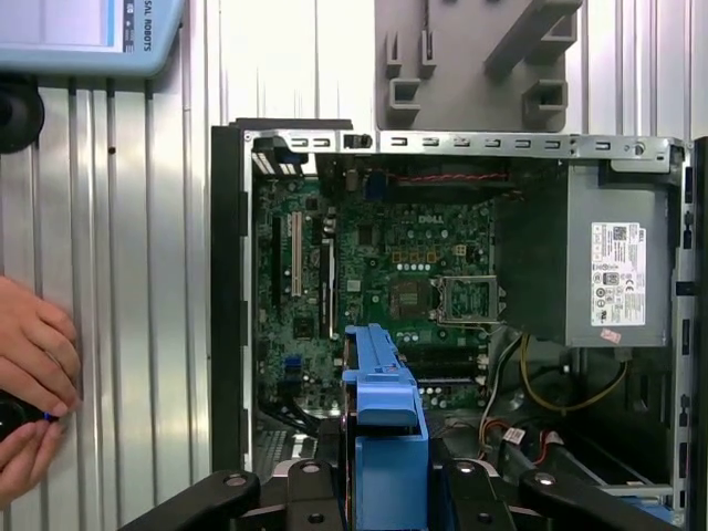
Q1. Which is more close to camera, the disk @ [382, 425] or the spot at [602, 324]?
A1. The disk @ [382, 425].

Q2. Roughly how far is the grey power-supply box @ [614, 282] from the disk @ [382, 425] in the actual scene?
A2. 28 cm.

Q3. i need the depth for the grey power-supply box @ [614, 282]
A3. 33 cm.

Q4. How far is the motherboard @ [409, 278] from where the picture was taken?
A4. 46 cm.

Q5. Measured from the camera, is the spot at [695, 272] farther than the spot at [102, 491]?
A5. No.

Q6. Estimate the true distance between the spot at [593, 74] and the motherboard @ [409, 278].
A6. 31 cm.

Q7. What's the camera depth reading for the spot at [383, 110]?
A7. 47 cm.

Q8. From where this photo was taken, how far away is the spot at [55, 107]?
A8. 47 cm.

